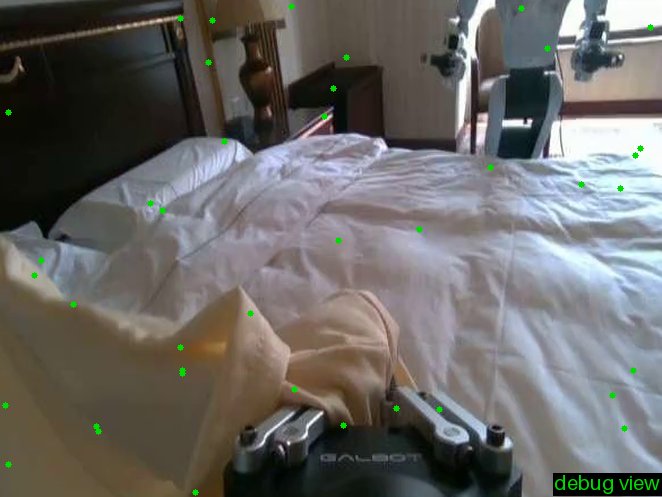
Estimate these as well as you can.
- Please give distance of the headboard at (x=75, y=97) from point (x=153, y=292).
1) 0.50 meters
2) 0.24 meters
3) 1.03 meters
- 3) 1.03 meters
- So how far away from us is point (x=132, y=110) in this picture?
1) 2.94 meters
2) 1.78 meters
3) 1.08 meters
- 2) 1.78 meters
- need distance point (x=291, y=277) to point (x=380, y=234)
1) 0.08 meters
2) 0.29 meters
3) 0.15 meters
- 2) 0.29 meters
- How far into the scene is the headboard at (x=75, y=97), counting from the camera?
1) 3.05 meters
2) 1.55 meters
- 2) 1.55 meters
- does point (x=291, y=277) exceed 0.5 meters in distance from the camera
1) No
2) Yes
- 2) Yes
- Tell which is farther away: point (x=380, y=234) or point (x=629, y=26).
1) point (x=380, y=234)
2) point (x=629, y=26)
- 2) point (x=629, y=26)
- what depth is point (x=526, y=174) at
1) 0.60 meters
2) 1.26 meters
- 2) 1.26 meters
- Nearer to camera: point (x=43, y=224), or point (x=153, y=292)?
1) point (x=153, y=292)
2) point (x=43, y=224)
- 1) point (x=153, y=292)
